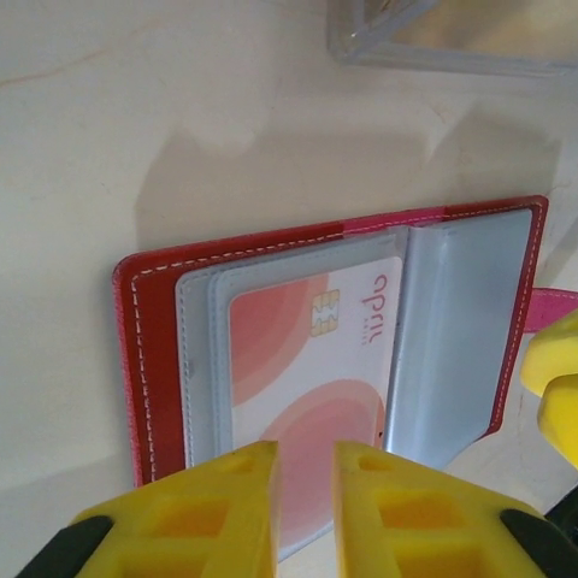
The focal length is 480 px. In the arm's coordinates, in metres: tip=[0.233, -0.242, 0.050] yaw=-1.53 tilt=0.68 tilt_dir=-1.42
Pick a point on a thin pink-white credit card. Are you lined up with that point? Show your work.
Thin pink-white credit card: pixel (310, 363)
Where the gripper would land if lowered straight down: (243, 410)
Offset right in the picture ≈ 0.019 m
Offset up in the picture ≈ 0.006 m
Picture right, in the arm's axes = (cos(yaw), sin(yaw)) = (cos(-1.53), sin(-1.53)) = (0.041, -0.999)
Picture up, in the arm's axes = (-sin(yaw), cos(yaw)) = (0.999, 0.041)
Move = offset right · picture right + offset up · picture up = 0.019 · (0.041, -0.999) + 0.006 · (0.999, 0.041) = (0.007, -0.019) m
New position = tip + move = (0.233, -0.242) + (0.007, -0.019) = (0.240, -0.261) m
Distance to move = √(0.007² + (-0.019)²) = 0.02025 m
Lined up (within 0.02 m)? 0.02025 ≥ 0.02, so no
